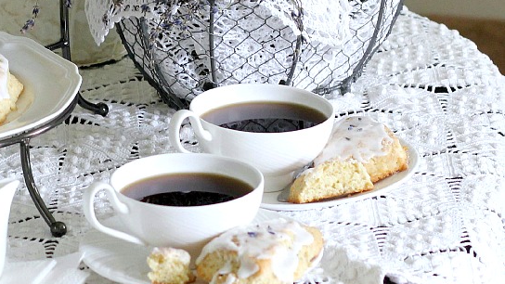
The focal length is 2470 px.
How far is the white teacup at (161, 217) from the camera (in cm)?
147.4
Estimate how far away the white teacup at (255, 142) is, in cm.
155.9
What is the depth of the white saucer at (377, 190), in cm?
154.3
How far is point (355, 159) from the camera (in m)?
1.563
